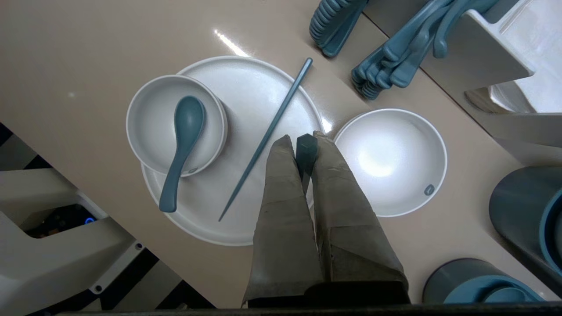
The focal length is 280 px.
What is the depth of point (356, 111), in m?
0.36
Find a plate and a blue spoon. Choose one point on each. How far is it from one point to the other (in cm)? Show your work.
Plate: at (263, 87), depth ≈ 36.3 cm
Blue spoon: at (180, 149), depth ≈ 35.0 cm
Gap across the image ≈ 13.0 cm
Depth gap = 36.3 - 35.0 = 1.3 cm
Straight-line distance = sqrt(gap across the image^2 + depth gap^2) = sqrt(13.0^2 + 1.3^2) = 13.1 cm
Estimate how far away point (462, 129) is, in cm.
35.1
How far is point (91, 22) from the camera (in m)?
0.39
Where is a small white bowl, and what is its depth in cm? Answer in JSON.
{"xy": [149, 118], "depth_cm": 35.0}
